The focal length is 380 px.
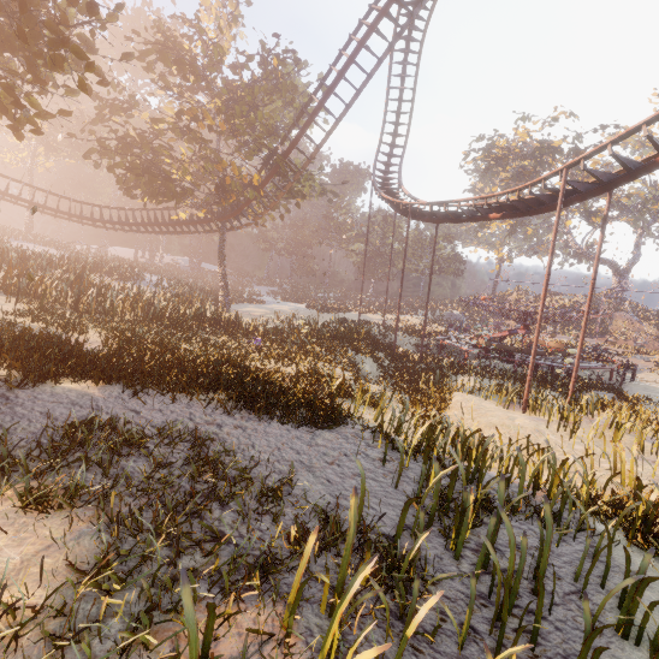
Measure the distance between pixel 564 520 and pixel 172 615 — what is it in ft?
20.5

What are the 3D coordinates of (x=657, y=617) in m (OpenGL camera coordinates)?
(3.75, -3.31, -4.39)

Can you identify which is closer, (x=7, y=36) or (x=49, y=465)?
(x=49, y=465)

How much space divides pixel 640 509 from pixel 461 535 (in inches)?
153

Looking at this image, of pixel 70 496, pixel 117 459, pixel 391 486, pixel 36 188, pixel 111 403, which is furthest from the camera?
pixel 36 188

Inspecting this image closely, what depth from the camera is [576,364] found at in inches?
618

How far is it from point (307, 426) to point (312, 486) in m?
2.66

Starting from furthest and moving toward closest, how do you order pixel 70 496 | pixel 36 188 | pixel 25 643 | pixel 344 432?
1. pixel 36 188
2. pixel 344 432
3. pixel 70 496
4. pixel 25 643

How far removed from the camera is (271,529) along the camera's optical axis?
4.53m

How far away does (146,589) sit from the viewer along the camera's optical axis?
3062 millimetres

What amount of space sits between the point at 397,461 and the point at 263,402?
10.2ft

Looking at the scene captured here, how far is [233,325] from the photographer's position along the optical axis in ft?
76.5

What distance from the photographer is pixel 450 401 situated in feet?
53.5

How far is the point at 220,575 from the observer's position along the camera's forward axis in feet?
12.0

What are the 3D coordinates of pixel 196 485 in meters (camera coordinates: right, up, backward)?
(-1.79, -2.10, -5.13)

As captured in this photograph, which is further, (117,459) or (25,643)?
(117,459)

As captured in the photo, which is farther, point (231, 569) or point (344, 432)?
point (344, 432)

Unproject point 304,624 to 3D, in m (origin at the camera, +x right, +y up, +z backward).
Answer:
(-0.22, -2.58, -3.32)

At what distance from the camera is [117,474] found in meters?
4.53

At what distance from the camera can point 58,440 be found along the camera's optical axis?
17.9 ft

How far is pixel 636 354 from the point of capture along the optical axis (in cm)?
3623

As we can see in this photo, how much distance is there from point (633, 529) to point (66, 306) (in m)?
18.9

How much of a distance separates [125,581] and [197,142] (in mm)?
25671
